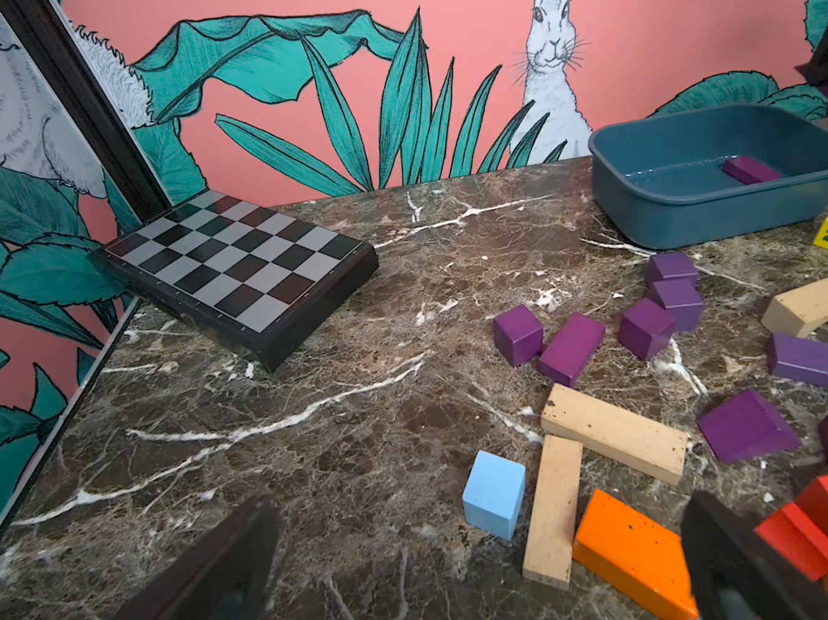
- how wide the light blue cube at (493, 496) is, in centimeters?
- Roughly 3.1 centimeters.
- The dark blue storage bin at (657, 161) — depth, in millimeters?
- Maybe 517 millimeters.
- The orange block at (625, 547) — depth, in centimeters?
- I'd estimate 20.8 centimeters.
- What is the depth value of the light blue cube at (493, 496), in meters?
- 0.230 meters from the camera.
